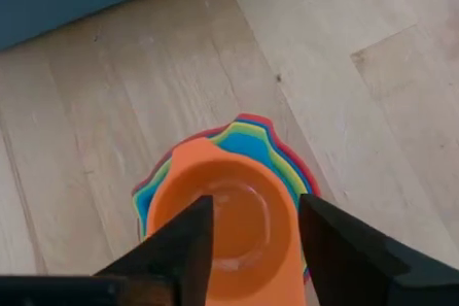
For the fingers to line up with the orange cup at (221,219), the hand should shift 10 millimeters to the left.
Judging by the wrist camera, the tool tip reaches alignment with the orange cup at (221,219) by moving down.
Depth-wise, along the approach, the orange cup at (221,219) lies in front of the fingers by 26 millimeters.
